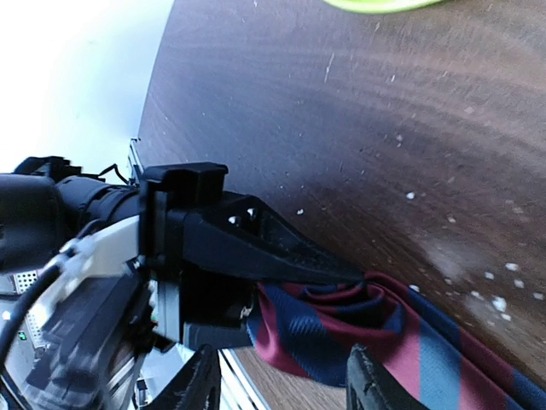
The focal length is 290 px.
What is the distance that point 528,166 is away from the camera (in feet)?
0.257

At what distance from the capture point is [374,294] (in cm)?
12.7

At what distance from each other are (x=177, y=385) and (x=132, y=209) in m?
0.104

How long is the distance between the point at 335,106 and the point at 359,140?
27mm

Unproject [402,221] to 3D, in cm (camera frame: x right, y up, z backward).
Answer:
(5.7, -0.8, -12.3)

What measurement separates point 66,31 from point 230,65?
1.553 ft

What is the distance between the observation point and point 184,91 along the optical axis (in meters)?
0.343

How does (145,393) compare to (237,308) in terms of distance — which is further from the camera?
(145,393)

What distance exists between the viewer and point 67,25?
0.403 metres

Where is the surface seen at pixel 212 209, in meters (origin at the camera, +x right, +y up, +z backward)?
(-0.029, -0.003, -0.129)

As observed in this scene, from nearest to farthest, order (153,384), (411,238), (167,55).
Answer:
1. (411,238)
2. (167,55)
3. (153,384)

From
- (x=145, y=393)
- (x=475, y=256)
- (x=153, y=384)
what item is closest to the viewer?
(x=475, y=256)

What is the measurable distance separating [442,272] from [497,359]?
46mm

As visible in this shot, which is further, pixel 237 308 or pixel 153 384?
pixel 153 384

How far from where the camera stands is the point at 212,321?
12.8cm

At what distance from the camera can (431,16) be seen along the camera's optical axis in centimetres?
10.4

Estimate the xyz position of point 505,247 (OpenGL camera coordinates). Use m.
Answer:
(0.087, -0.017, -0.085)

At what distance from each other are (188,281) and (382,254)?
0.302 ft

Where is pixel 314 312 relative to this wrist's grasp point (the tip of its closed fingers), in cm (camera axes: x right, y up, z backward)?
(1.4, 0.8, -2.6)

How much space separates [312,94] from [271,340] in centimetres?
13.8

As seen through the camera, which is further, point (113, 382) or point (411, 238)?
point (411, 238)

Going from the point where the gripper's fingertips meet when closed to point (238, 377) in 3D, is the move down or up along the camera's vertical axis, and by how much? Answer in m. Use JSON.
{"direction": "down", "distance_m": 0.108}

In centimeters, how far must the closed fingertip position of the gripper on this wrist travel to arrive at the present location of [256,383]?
15.6

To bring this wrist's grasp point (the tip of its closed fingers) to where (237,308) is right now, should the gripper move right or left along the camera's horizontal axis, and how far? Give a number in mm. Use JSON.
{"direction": "left", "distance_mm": 21}

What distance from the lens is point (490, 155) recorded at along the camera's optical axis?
91mm

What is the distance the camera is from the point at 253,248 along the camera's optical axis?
0.114 m

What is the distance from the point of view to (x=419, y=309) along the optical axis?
113mm
